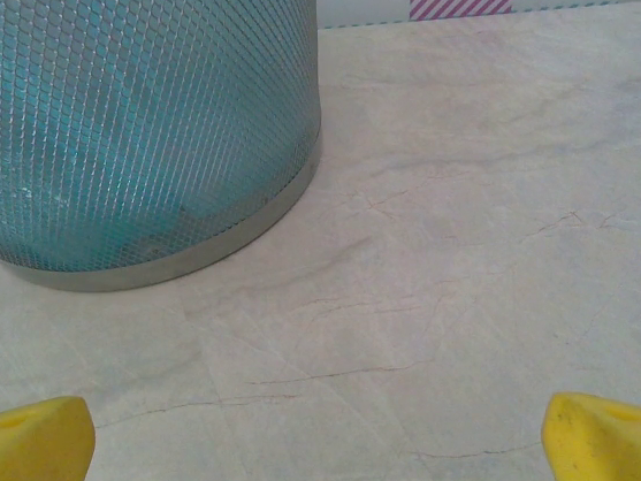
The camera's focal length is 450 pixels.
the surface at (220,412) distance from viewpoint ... 17.2 centimeters
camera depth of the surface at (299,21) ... 19.1 centimeters
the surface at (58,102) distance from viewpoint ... 14.2 centimeters
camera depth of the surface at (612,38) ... 33.5 centimeters
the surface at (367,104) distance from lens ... 30.6 centimeters
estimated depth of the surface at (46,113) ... 14.3 centimeters
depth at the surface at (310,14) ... 20.2 centimeters
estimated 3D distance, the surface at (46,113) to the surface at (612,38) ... 37.2 centimeters
